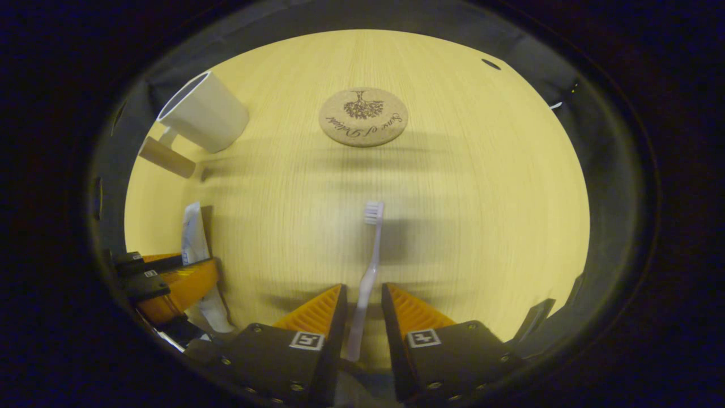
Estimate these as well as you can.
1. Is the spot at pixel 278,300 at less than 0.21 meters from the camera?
Yep.
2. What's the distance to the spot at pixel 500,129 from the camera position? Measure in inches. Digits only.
6.0
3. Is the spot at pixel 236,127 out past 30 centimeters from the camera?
Nope.
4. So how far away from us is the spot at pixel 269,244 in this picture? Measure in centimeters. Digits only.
13.6
